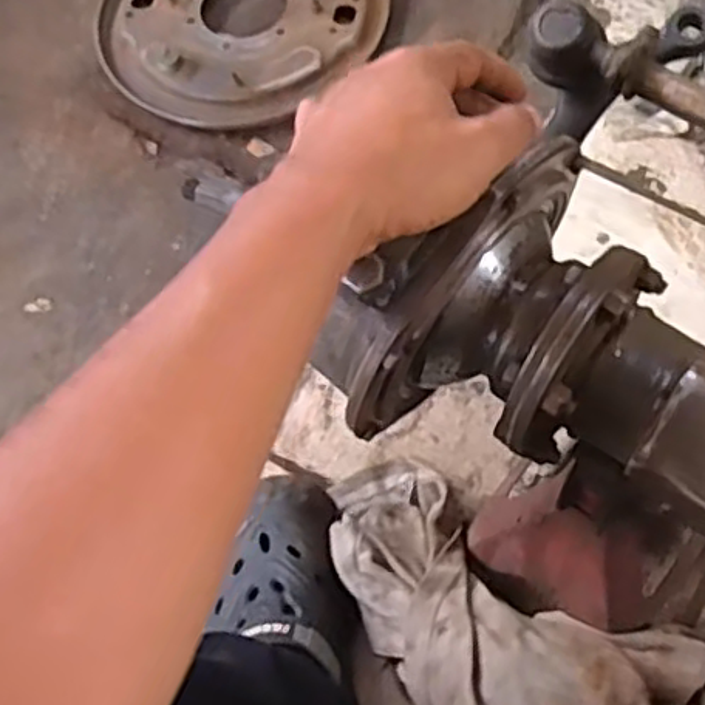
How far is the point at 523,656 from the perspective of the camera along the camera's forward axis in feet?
1.960

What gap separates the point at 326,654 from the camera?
2.105 feet

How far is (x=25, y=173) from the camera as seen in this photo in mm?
923

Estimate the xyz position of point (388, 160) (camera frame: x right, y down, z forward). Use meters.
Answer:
(0.016, -0.075, 0.339)

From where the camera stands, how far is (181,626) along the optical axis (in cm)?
27.5

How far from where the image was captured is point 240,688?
520mm

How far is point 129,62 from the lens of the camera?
943 millimetres

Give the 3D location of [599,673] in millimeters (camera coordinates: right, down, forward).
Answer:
(166, 213, 573)

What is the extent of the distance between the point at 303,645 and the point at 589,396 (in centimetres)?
30.1

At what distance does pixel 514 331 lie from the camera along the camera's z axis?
43.9cm

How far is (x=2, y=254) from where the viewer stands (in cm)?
86.9

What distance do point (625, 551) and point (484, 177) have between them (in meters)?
0.330

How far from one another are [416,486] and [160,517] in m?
0.488

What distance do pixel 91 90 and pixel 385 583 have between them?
0.588 metres

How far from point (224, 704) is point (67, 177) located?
0.581 meters

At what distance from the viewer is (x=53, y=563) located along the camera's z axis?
0.246m

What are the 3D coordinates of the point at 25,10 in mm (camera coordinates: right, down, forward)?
(-330, -361, 988)

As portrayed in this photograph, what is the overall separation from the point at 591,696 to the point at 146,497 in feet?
1.360
